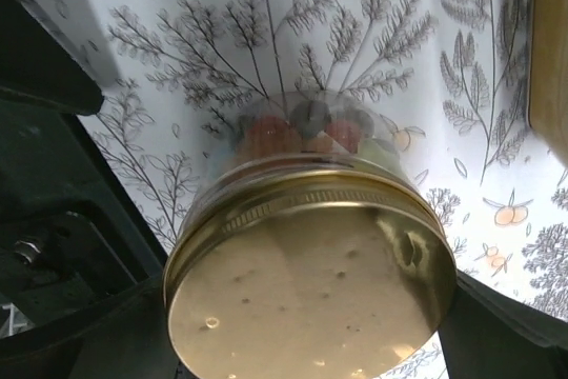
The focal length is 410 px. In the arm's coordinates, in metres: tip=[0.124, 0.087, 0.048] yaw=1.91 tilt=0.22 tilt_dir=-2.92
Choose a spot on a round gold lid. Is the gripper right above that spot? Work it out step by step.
Round gold lid: at (313, 281)
Going straight down, the gripper lands at: (316, 271)
Offset right in the picture ~ 0.000 m
Offset up in the picture ~ 0.027 m, ignoring height (the point only appears below the landing spot because of the viewpoint)
Picture right, in the arm's axes = (cos(yaw), sin(yaw)) = (cos(1.91), sin(1.91)) = (-0.333, 0.943)
Picture up, in the arm's axes = (-sin(yaw), cos(yaw)) = (-0.943, -0.333)
Move = offset right * picture right + offset up * picture up = 0.000 * (-0.333, 0.943) + 0.027 * (-0.943, -0.333) = (-0.025, -0.009) m
Goal = tip + move = (0.124, 0.087) + (-0.025, -0.009) = (0.099, 0.078) m
Length of the move = sqrt((-0.025)**2 + (-0.009)**2) = 0.027 m
Lined up (within 0.02 m)? 0.027 >= 0.02, so no
